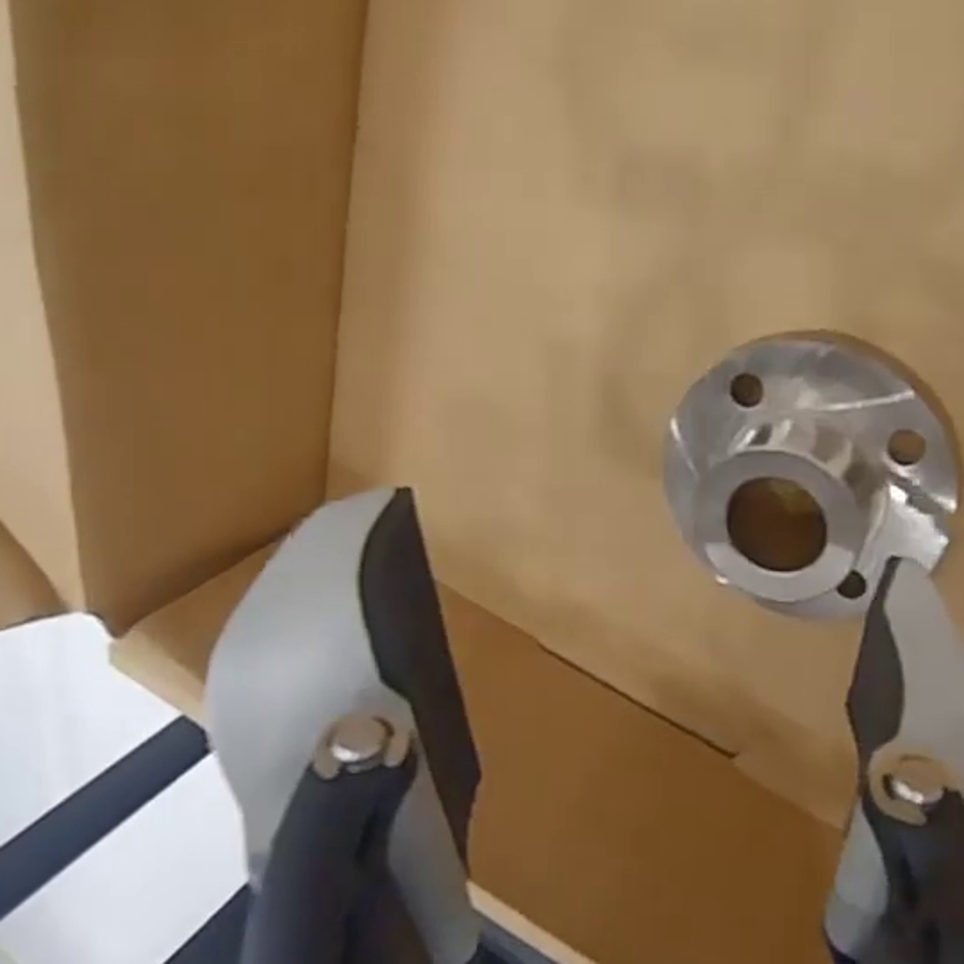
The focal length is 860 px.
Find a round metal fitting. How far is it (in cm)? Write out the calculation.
Location: (814, 470)
Edges: (692, 547), (929, 399)
Apparent span = sqrt((929 - 692)^2 + (547 - 399)^2) = 279 px
Actual span ≈ 5.2 cm
Distance = focal length * actual span / apparent span = 860 * 5.2 / 279 = 16.0 cm
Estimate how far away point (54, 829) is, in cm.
33.0
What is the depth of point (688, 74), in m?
0.135
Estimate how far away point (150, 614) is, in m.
0.177
